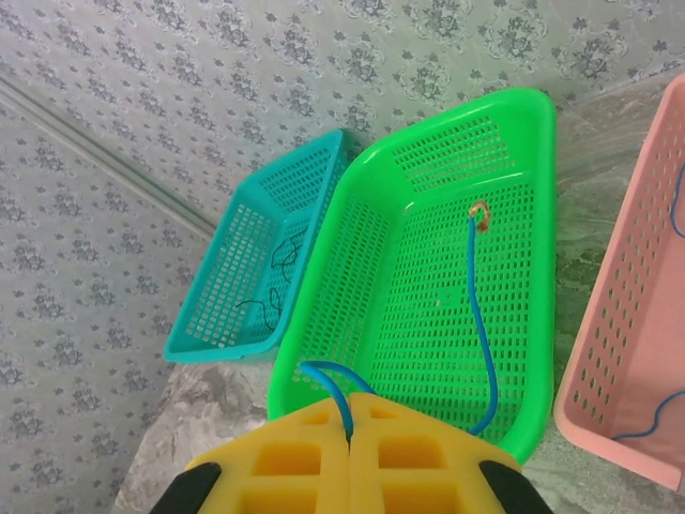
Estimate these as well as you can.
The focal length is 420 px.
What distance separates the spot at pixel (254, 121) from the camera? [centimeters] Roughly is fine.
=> 66 cm.
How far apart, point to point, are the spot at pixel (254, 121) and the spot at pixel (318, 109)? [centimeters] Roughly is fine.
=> 12 cm.
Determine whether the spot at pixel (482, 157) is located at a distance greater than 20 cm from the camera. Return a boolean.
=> True
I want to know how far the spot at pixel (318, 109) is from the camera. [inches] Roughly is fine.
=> 24 in.
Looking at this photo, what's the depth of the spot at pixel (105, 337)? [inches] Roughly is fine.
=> 30 in.
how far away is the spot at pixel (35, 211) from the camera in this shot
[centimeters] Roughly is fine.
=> 71 cm.
